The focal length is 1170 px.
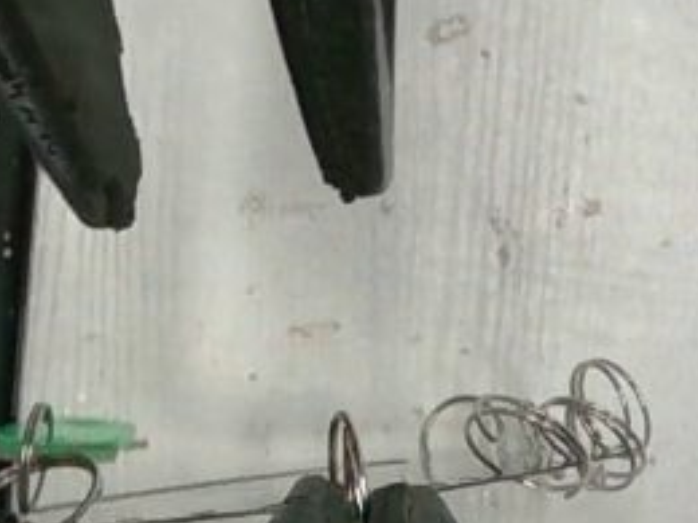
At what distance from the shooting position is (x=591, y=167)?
0.326 metres

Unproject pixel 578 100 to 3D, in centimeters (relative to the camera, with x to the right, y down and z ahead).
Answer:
(6.4, -4.4, 32.8)

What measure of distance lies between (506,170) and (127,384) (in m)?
0.119

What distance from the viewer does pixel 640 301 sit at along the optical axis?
1.059 ft

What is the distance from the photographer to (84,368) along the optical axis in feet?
1.037

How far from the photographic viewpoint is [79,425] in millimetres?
314

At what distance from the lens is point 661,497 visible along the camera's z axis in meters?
0.318

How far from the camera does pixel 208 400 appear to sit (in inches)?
12.44

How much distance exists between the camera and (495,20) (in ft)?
1.080

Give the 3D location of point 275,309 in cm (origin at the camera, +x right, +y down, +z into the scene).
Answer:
(-2.0, 1.4, 31.9)

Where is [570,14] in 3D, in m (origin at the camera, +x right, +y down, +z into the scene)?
(0.062, -0.068, 0.330)

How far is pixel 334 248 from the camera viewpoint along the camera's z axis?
32.1cm

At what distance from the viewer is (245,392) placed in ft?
1.039
